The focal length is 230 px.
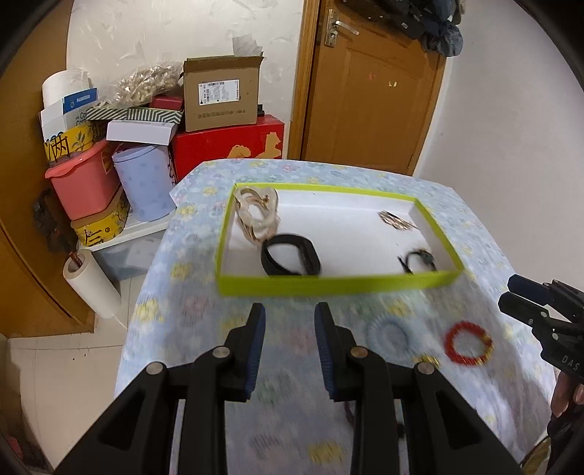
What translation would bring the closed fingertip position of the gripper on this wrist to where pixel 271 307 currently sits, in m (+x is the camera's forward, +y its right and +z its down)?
(0.067, -0.015, 0.016)

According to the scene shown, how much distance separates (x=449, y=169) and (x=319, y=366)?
57.80 inches

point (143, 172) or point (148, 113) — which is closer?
point (148, 113)

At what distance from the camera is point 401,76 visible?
29.95 inches

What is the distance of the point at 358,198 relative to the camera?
30.5 centimetres

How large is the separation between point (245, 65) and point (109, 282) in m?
0.858

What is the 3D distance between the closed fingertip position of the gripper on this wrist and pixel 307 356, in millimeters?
65

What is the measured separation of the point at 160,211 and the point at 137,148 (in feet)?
0.753

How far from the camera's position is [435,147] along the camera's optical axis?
1123 mm

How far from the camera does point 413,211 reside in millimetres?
313

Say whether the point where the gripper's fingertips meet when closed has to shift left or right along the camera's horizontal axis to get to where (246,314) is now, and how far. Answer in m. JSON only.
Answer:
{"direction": "left", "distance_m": 0.038}

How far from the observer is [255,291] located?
0.638 ft

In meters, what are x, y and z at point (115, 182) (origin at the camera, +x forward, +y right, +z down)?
(0.574, -0.592, -0.233)

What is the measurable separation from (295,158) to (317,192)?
774 millimetres

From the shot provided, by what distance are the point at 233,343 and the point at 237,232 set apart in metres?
0.188

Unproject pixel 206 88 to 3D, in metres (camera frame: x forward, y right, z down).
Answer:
(0.518, -0.253, -0.496)

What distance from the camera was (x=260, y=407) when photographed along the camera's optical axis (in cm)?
13.6

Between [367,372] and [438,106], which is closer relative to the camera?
[367,372]

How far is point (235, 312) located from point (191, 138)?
63.9cm

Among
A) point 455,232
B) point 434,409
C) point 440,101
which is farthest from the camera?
point 440,101

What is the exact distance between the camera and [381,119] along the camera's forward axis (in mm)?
931

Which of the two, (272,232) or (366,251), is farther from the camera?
(366,251)

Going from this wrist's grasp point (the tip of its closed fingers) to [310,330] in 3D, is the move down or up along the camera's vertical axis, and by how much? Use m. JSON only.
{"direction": "down", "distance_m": 0.034}

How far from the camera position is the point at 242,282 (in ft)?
0.603

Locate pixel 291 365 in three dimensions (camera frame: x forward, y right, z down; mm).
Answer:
(162, 2, 91)

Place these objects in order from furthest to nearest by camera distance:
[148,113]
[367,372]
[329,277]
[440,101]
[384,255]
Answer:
[440,101], [148,113], [384,255], [329,277], [367,372]

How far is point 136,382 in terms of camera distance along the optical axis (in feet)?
0.178
